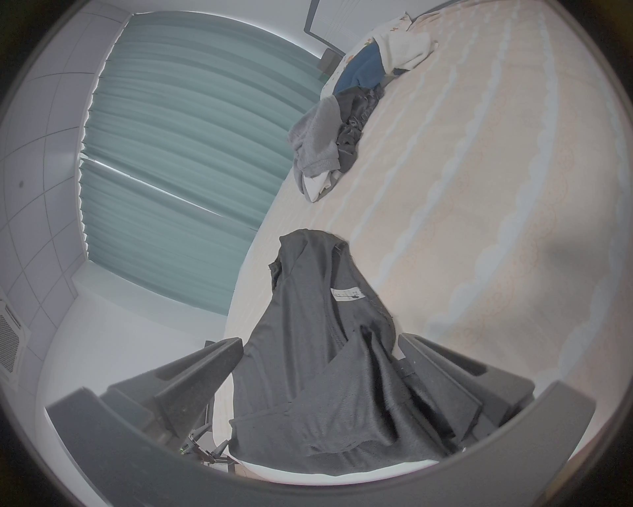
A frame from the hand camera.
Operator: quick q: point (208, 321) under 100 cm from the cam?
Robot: No
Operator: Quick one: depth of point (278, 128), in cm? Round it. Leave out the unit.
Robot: 126
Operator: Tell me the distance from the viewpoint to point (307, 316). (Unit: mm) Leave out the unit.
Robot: 248
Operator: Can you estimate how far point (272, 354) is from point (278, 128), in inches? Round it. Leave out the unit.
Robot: 64
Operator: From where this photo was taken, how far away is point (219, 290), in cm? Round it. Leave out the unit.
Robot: 215
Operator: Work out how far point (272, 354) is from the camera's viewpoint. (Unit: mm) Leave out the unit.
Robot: 306
